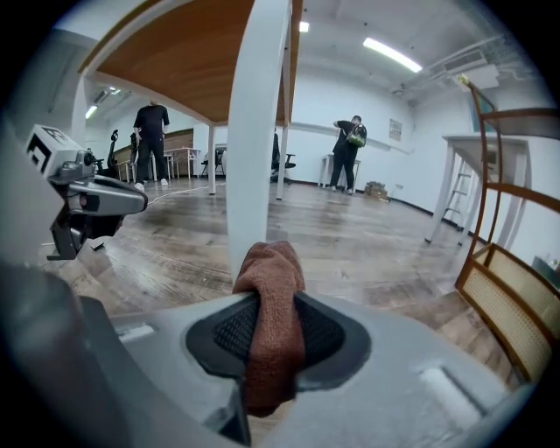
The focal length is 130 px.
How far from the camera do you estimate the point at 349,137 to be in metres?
1.928

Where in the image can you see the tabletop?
(174, 61)

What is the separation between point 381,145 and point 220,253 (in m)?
4.324

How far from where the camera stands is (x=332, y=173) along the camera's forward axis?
2.442m

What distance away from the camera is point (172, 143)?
2.842m

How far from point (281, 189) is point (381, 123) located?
12.167ft

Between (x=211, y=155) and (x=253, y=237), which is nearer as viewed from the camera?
(x=253, y=237)

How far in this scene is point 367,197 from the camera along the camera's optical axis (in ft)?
8.392

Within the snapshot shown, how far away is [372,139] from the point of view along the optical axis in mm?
2661

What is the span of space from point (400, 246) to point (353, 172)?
2306mm

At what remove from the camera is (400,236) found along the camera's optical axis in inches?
27.10

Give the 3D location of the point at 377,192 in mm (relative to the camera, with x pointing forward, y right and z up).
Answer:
(2964, 2498, 875)

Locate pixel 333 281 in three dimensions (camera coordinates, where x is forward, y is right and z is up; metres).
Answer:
(0.339, 0.144, -0.157)

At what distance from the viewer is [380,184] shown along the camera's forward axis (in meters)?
2.958

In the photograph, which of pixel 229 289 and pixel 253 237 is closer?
pixel 253 237

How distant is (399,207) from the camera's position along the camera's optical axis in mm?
2017

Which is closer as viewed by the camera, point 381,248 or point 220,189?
point 381,248

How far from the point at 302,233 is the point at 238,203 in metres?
0.476
